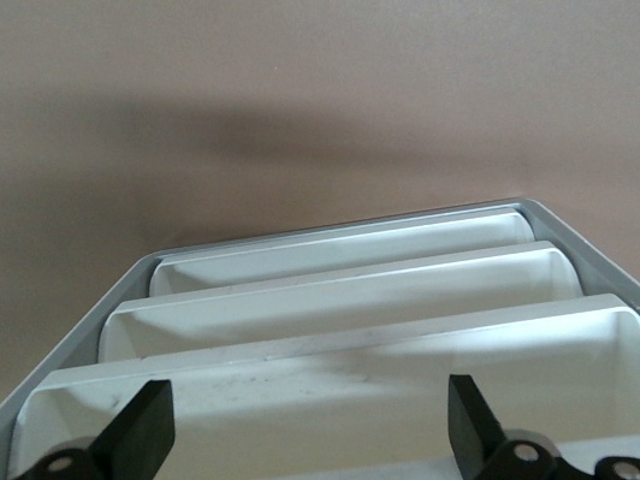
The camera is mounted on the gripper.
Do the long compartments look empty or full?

The parts of them that can be seen look empty.

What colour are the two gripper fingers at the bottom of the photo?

The gripper fingers are black.

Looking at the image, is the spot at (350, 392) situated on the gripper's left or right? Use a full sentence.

From the hand's current position, the spot at (350, 392) is to the right.

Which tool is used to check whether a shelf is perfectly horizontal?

A spirit level

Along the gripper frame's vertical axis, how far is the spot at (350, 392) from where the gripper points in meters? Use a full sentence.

The TCP, moving up or down in the tool frame to center on the spot at (350, 392), needs to go 0.014 meters down.

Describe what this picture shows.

A robot gripper's two fingers are over a row of long, pale compartments with a grey rim around them, against a plain brownish surface.

